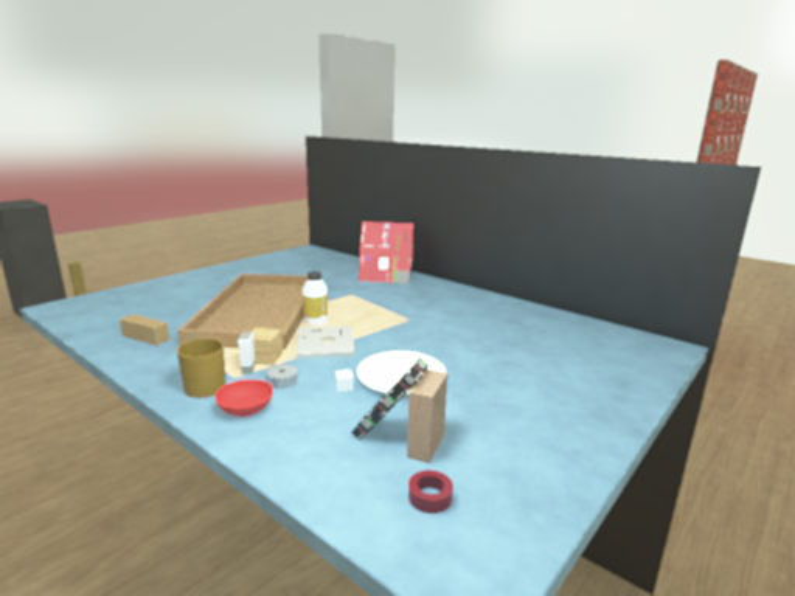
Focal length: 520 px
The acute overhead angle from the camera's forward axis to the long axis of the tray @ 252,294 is 2°.
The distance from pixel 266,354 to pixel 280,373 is 74 millimetres.
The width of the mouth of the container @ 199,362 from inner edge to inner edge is 65 millimetres.
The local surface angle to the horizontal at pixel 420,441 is 90°.
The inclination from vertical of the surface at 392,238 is 30°.
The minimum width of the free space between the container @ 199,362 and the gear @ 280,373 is 63 millimetres.
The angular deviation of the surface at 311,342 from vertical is 90°.
